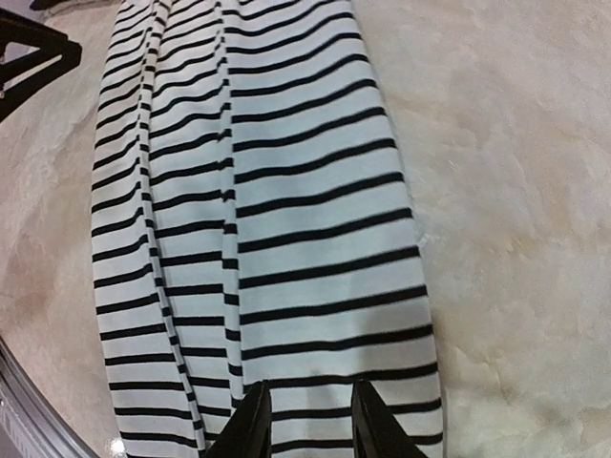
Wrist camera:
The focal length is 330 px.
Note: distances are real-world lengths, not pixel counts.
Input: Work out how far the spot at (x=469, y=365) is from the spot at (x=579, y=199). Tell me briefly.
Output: Around 10.6cm.
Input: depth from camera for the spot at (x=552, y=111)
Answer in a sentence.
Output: I'd say 14.2cm.
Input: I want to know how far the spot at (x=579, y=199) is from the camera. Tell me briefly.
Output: Approximately 13.2cm.
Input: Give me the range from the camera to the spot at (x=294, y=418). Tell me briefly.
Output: Looks like 15.3cm.
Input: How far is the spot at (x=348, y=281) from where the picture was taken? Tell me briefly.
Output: 15.6cm from the camera.
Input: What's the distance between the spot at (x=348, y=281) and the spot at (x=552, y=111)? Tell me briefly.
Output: 15.3cm or so.
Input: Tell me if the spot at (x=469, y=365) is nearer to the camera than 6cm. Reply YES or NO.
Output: NO
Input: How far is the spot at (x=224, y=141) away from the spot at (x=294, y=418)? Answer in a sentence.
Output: I'd say 16.3cm.
